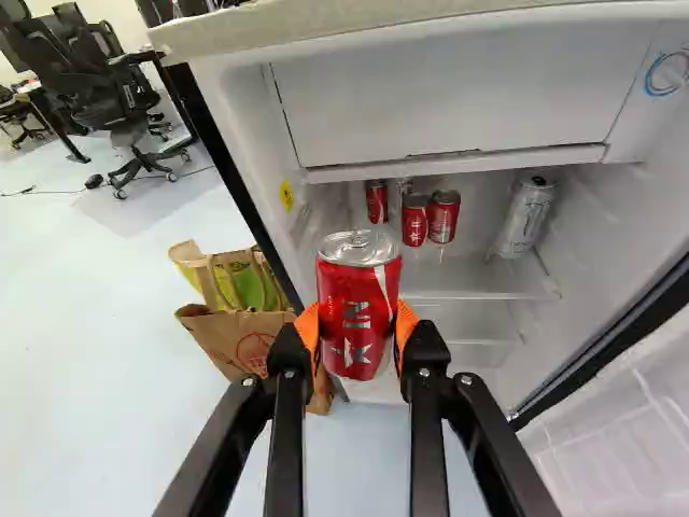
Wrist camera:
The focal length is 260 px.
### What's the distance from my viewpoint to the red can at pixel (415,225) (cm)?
51.7 cm.

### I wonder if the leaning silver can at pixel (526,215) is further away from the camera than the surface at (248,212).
Yes.

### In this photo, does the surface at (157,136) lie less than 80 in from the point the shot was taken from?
No.

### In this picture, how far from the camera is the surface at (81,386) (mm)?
898 mm.

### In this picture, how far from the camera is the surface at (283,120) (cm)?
25.9 cm.

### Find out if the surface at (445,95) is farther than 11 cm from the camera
Yes.

